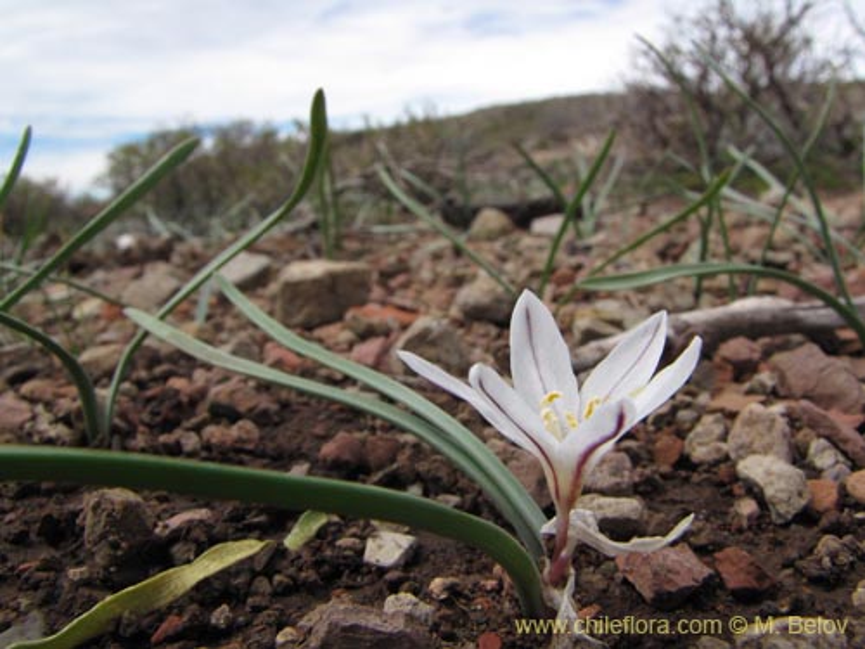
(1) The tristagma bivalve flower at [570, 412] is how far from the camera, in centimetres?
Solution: Close to 18.0 centimetres.
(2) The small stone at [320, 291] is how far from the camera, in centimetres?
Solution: Close to 33.3 centimetres.
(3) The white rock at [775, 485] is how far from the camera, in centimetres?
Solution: Close to 21.3 centimetres.
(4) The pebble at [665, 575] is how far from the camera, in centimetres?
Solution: Close to 19.0 centimetres.
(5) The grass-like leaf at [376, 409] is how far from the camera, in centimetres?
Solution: Close to 20.6 centimetres.
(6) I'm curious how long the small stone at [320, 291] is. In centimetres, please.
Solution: I'd put the small stone at [320, 291] at 2.6 centimetres.
